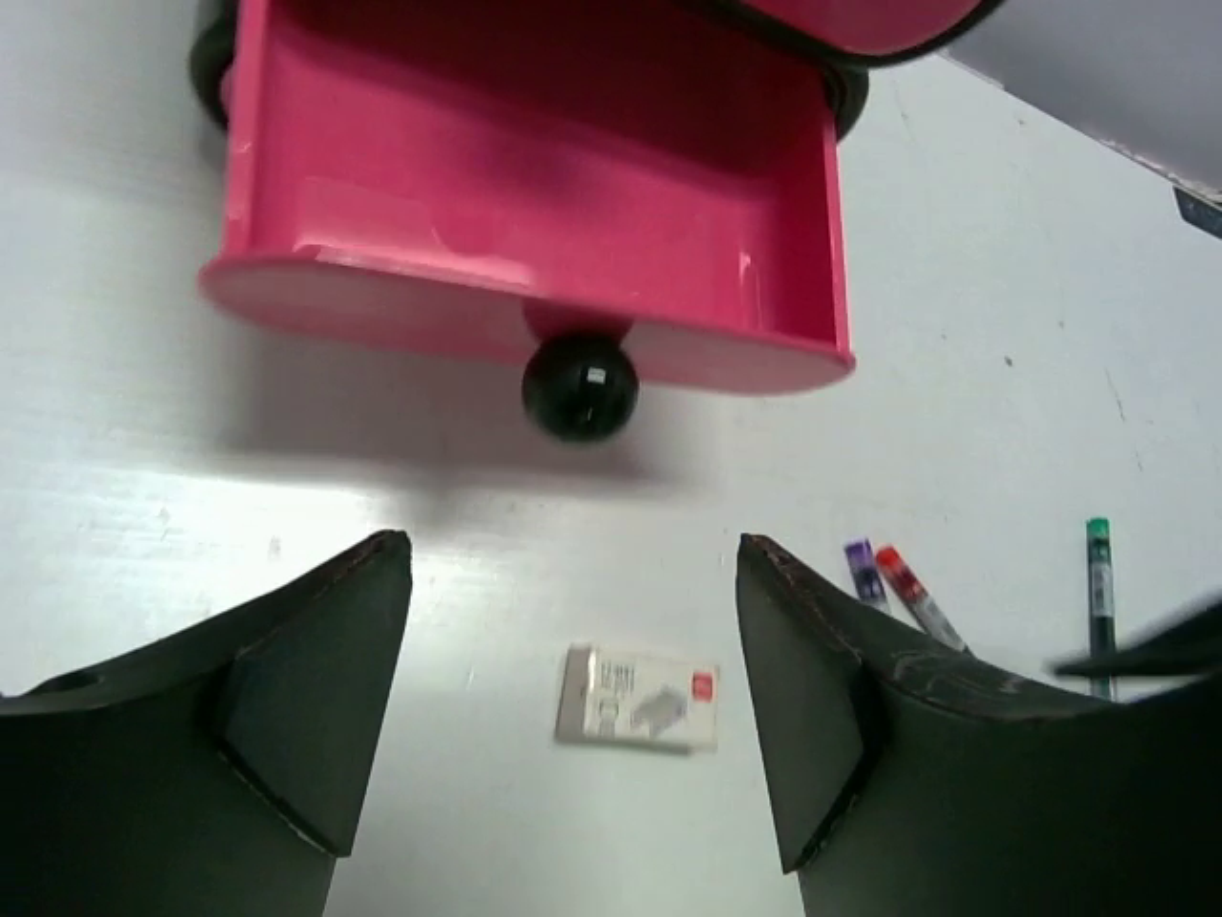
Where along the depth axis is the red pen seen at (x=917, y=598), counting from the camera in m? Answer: 0.341
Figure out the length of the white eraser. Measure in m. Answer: 0.057
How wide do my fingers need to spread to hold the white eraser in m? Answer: 0.030
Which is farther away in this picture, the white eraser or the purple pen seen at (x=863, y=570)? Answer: purple pen
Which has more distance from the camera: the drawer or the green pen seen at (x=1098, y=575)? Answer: green pen
